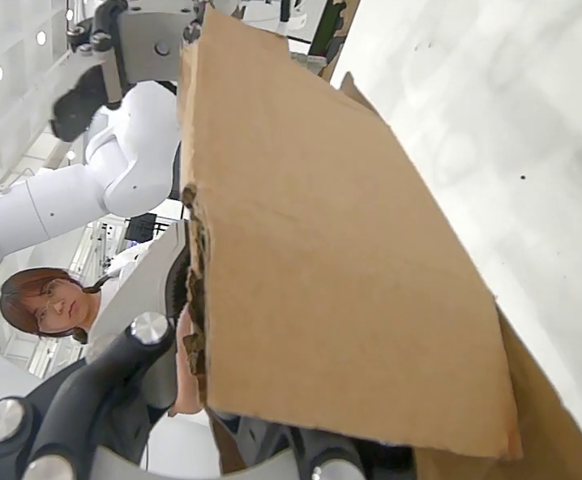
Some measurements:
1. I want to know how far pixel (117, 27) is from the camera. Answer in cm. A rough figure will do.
It's 17 cm away.
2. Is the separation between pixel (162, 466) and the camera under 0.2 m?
Nope.
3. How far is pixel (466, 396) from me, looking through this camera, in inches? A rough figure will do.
Close to 3 in.
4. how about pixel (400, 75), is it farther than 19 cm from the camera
Yep.
